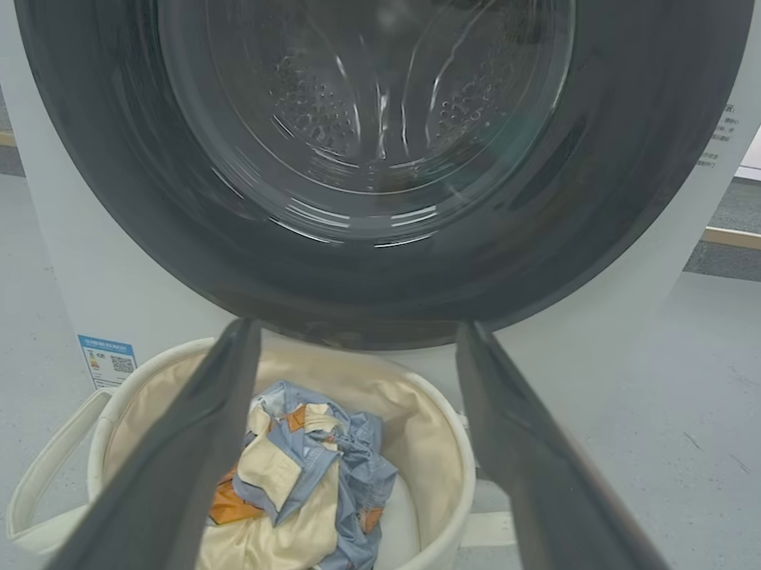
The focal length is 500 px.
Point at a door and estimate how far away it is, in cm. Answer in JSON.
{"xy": [636, 181], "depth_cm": 33.4}
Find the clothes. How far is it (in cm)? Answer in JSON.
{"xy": [303, 491], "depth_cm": 37.5}
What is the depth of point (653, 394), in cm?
78.5
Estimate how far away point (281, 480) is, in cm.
36.7
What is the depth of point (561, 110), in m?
0.344
